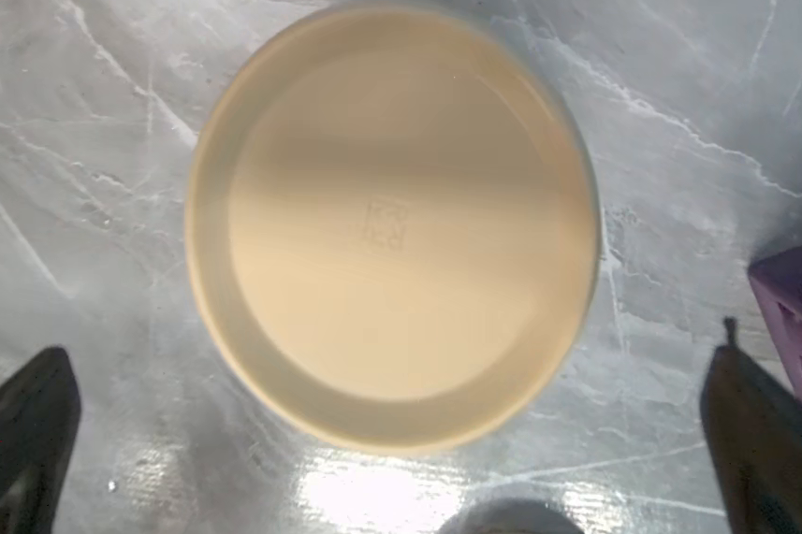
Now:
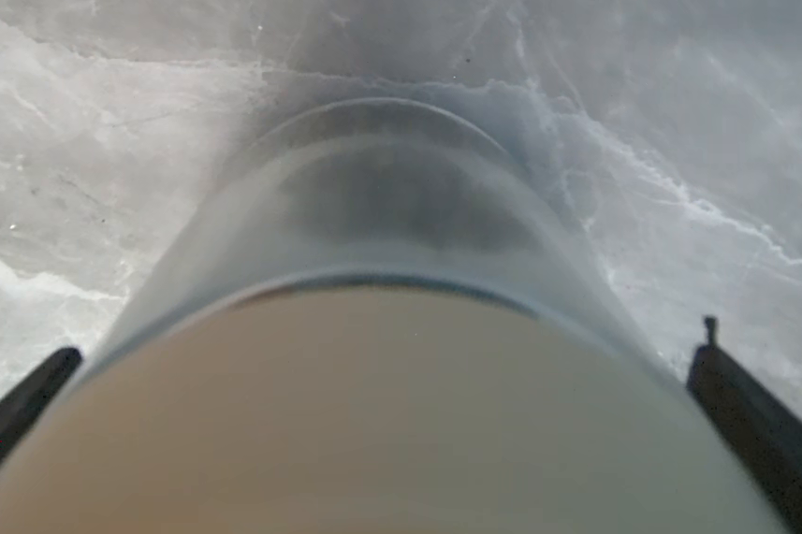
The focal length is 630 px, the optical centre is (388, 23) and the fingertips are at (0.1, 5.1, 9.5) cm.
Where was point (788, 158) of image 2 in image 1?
[700, 72]
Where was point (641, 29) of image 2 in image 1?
out of view
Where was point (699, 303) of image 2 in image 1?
[640, 172]
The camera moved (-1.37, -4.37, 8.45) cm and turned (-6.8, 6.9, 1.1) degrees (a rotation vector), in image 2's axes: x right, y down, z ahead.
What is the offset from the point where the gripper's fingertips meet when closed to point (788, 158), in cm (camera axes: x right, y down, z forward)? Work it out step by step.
Same point in image 1: (700, 72)
Lens distortion: small
With the camera's turn undone = (700, 72) rotated by (6.8, -6.9, -1.1) degrees = (610, -9)
Disparity in x = 610 - 788 = -178 px
Pixels from centre = 610 - 388 = 222 px
Depth = (focal length * move right - pixels from centre * move ahead) / disparity = (630 * (-1.37) - 222 * 8.45) / (-178) = (-863.1 - 1875.9) / (-178) = -2739 / (-178) = 15.4 cm
Right of the camera ~ 9.8 cm
Down from the camera ~ 3.1 cm
From the fingertips = (right, down, depth) - fingertips = (9.8, 3.1, 15.4) - (0.1, 5.1, 9.5) = (9.7, -2.0, 5.9) cm
Between the fingers? no
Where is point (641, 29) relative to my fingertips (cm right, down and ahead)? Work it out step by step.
Same point in image 1: out of view, so can't triangulate
Depth by eye ~ 15.0 cm
Right of the camera = (x - centre x) * depth / focal length = (641 - 388) * 15.0 / 630 = 6.0 cm
Down from the camera = (y - centre y) * depth / focal length = (29 - 23) * 15.0 / 630 = 0.1 cm
From the fingertips = (right, down, depth) - fingertips = (6.0, 0.1, 15.0) - (0.1, 5.1, 9.5) = (5.9, -5.0, 5.5) cm
Between the fingers? no
